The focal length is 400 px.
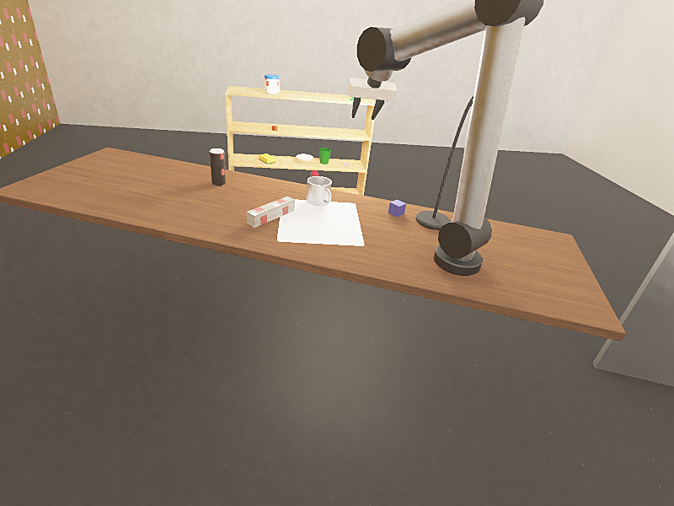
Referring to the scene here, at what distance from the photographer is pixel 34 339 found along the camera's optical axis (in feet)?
5.618

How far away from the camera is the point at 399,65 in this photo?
3.664 feet

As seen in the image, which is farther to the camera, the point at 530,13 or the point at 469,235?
the point at 469,235

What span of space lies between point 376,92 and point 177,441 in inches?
52.70

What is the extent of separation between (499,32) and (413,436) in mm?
1326

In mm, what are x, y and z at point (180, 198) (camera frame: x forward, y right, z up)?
(1416, -554, 193)

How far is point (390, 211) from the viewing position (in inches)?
57.82

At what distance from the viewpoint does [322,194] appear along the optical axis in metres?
1.450

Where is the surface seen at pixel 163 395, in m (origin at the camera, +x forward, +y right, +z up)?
(1.539, -0.670, -0.550)

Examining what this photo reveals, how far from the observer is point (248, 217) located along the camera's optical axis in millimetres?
1290

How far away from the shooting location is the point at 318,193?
144.6 centimetres

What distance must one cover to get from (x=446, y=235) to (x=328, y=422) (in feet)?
2.799

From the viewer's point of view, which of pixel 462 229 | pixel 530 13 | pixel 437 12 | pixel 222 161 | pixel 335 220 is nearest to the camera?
pixel 530 13

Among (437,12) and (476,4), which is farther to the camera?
(437,12)

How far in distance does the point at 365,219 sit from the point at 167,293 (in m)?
1.202

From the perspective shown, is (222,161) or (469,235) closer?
(469,235)

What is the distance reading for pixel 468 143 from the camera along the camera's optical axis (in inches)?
41.03

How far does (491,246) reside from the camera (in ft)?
4.386

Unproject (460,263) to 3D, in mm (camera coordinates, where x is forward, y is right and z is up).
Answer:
(1159, 358, -31)

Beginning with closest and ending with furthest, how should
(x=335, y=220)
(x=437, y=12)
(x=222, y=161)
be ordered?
(x=437, y=12)
(x=335, y=220)
(x=222, y=161)

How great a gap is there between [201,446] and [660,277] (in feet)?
6.125

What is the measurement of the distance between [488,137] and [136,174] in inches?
50.65

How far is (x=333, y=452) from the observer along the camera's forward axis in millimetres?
1412
